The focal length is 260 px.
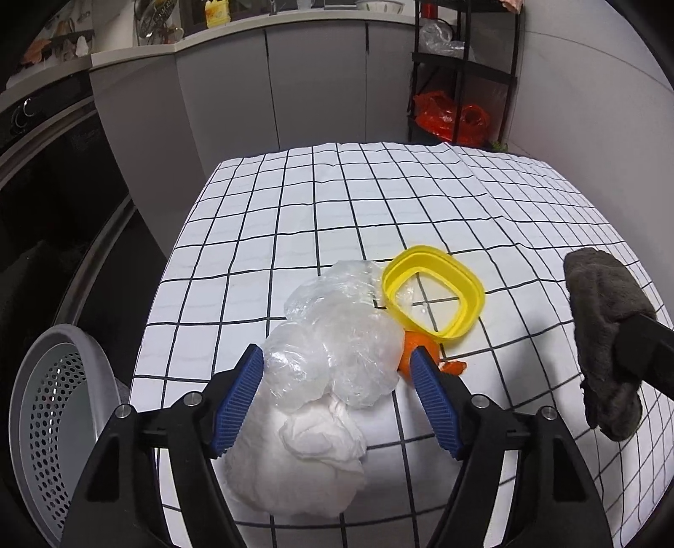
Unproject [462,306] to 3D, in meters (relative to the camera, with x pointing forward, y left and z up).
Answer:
(0.179, -0.094, -0.018)

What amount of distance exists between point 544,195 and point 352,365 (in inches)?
16.13

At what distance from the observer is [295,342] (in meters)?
0.130

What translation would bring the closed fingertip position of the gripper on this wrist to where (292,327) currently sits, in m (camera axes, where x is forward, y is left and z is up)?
(0.008, 0.025, 0.010)

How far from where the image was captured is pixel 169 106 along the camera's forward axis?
1.944 feet

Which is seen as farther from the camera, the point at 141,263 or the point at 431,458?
the point at 141,263

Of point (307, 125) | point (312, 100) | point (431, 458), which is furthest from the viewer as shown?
point (307, 125)

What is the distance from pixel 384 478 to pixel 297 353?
3.41 inches

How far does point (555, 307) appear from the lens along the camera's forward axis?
17.0 centimetres

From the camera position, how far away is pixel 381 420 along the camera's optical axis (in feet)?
0.439

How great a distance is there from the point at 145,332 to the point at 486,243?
322mm

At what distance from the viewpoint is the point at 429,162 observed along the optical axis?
0.339 m

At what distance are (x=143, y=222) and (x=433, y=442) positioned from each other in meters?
0.761

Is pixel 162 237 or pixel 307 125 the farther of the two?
pixel 307 125

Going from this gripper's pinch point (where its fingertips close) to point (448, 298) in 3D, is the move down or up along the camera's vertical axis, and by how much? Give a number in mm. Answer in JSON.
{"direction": "up", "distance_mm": 22}

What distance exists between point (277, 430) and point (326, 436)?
0.026m

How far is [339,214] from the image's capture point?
0.846 ft

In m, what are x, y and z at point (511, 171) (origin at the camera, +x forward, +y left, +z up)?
(0.341, -0.299, 0.190)

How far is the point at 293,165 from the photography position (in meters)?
0.337

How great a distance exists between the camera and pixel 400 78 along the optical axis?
29.01 inches

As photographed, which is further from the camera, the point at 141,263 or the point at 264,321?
the point at 141,263

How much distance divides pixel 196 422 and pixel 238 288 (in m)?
0.147

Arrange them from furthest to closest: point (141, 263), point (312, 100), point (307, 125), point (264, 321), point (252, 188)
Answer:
1. point (307, 125)
2. point (312, 100)
3. point (141, 263)
4. point (252, 188)
5. point (264, 321)

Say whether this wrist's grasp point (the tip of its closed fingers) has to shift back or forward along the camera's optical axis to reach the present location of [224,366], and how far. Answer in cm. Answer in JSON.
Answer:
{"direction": "forward", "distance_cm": 2.6}

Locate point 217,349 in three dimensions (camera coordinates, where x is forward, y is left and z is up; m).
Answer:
(0.165, 0.085, -0.048)

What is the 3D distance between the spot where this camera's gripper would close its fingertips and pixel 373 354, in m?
0.019

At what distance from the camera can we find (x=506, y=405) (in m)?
0.129
